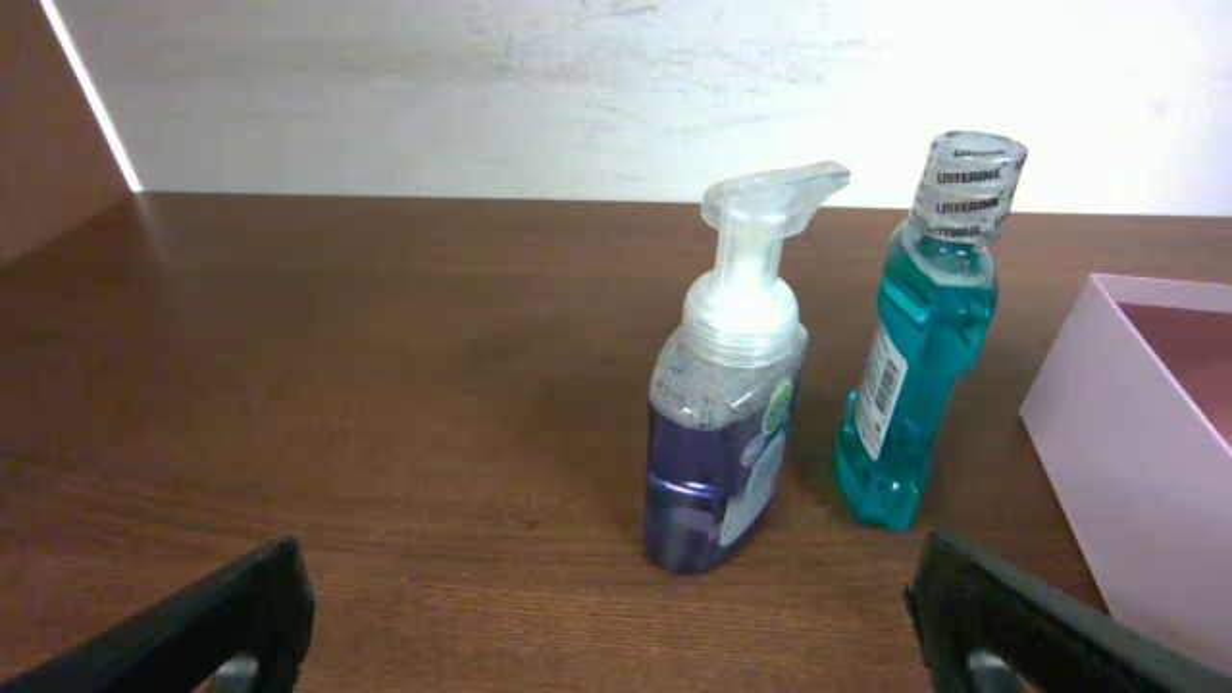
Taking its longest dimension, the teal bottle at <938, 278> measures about 0.173 meters.
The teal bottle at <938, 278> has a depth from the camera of 0.232 meters.
